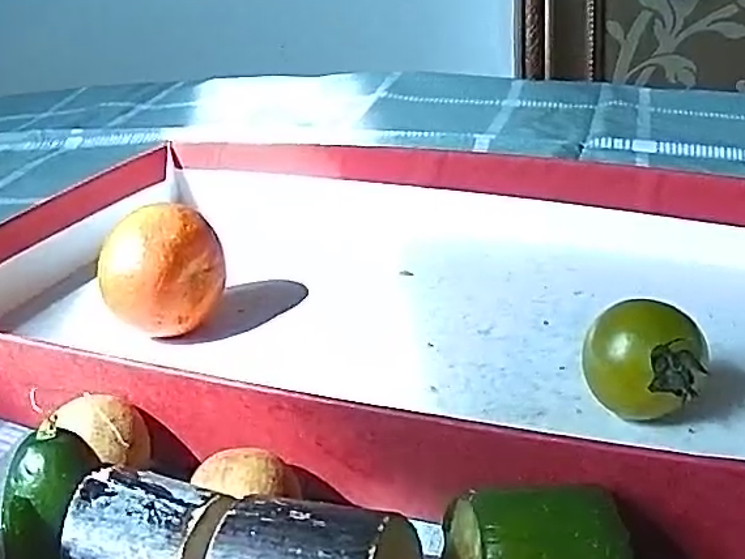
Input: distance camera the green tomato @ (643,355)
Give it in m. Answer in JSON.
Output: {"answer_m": 0.256}
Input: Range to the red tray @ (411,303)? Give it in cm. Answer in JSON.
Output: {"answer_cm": 34.1}
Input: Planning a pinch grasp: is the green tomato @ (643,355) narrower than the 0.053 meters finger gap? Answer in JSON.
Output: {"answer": true}
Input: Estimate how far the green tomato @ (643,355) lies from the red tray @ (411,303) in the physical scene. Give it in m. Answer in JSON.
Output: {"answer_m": 0.111}
